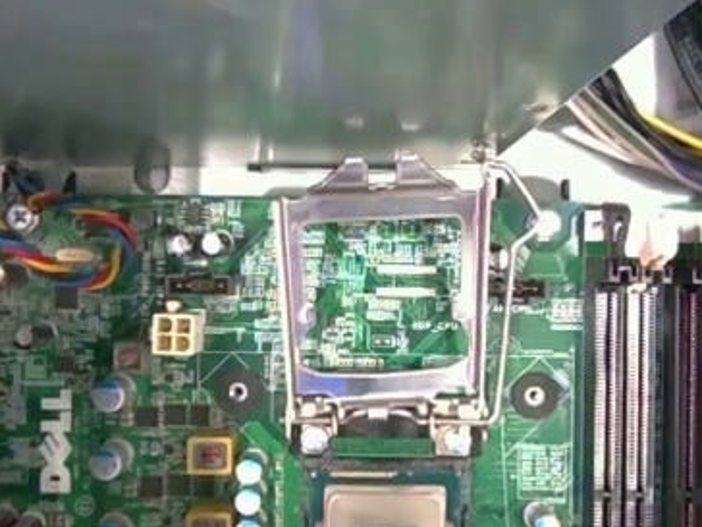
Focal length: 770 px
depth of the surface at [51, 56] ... 9.9 centimeters.
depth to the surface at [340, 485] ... 18.9 centimeters.
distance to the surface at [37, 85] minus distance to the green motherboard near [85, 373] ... -7.8 centimeters.
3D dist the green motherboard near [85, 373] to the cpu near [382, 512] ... 8.2 centimeters.
